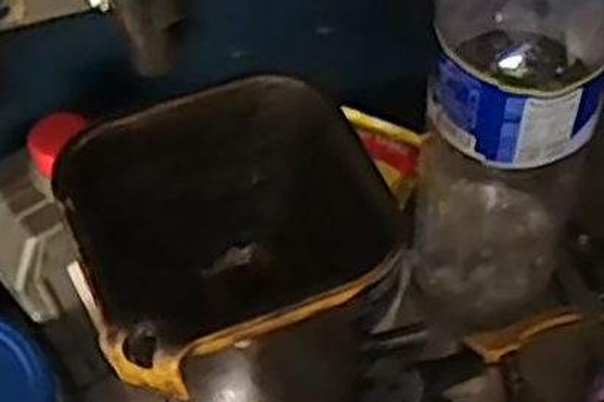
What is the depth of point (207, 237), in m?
0.303
